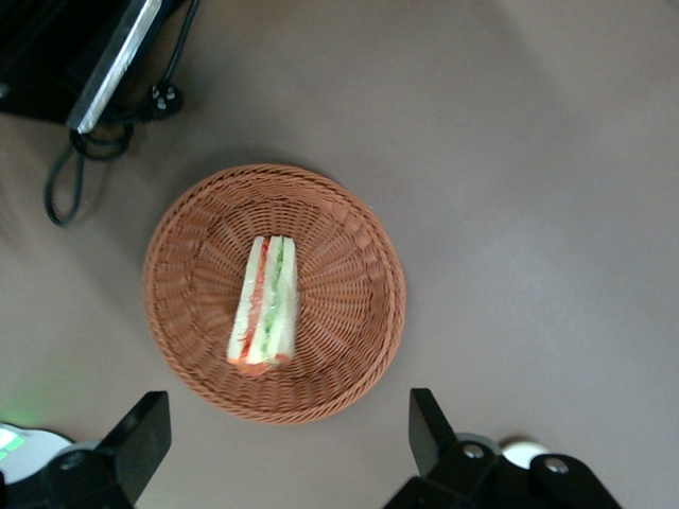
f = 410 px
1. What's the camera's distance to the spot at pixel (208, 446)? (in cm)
55.3 cm
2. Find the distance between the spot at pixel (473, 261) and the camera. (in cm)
47.4 cm
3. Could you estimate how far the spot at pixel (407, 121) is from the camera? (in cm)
45.5 cm
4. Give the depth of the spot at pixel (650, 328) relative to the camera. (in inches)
18.4 in
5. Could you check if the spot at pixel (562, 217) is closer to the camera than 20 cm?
no
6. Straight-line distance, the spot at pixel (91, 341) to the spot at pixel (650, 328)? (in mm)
690 mm
